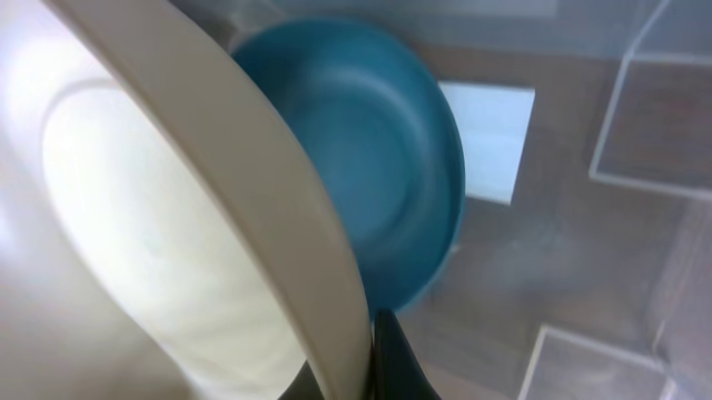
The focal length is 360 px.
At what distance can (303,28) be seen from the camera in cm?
22.3

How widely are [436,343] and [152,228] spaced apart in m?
0.219

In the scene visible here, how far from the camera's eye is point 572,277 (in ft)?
0.748

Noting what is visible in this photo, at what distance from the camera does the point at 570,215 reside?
0.224 meters

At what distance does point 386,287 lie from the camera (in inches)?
9.72

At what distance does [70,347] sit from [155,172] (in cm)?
10.7

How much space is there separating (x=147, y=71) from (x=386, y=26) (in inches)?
8.87

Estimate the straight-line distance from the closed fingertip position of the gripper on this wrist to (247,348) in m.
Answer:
0.059

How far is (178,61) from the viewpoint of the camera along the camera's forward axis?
67 millimetres

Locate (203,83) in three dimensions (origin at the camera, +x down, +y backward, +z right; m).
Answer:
(-0.022, -0.069, -0.029)

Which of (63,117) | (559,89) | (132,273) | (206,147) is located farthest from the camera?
(559,89)

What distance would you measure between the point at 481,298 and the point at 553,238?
6.3cm

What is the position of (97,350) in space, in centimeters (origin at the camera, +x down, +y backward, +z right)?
(6.9, -16.1, -11.5)

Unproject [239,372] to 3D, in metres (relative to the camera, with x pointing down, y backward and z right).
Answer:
(0.069, -0.142, -0.045)

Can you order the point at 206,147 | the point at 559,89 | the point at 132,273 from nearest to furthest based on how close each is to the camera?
the point at 206,147, the point at 132,273, the point at 559,89

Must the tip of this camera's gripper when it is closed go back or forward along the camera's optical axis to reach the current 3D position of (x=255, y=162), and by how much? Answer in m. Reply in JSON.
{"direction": "back", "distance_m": 0.025}

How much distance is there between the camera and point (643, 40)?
0.198 meters

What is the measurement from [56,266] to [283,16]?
23.1 cm

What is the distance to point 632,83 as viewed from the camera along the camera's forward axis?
0.203 meters

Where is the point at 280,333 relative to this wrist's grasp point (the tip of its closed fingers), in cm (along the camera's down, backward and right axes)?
(1.1, -2.7, -2.4)

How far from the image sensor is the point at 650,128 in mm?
202

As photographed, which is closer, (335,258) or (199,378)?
(335,258)

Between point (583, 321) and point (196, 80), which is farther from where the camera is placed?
point (583, 321)

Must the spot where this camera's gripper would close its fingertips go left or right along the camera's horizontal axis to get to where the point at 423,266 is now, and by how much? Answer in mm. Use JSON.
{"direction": "right", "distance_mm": 48}

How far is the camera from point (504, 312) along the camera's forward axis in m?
0.247

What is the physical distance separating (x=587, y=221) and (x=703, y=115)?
0.258 feet

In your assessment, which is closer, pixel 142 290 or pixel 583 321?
pixel 142 290
